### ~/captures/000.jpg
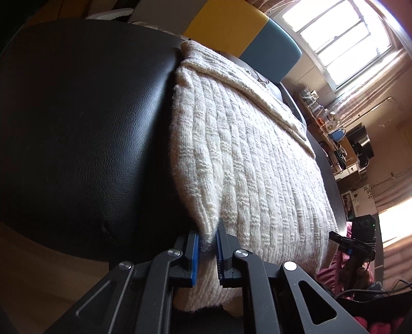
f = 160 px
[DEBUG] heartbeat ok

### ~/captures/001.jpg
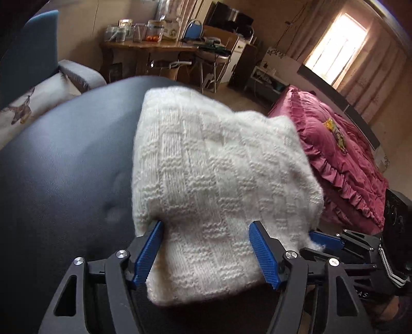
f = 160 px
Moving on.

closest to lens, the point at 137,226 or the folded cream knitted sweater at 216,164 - The point at 137,226
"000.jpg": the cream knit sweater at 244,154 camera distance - 18.2cm
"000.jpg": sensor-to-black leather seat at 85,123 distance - 11.4cm
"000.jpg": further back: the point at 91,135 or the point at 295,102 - The point at 295,102
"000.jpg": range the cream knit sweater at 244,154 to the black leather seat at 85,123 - 17.8cm
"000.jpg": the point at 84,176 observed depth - 9.9cm
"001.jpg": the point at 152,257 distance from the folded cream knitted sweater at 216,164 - 8.6cm
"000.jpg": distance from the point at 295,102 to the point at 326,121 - 36.6cm
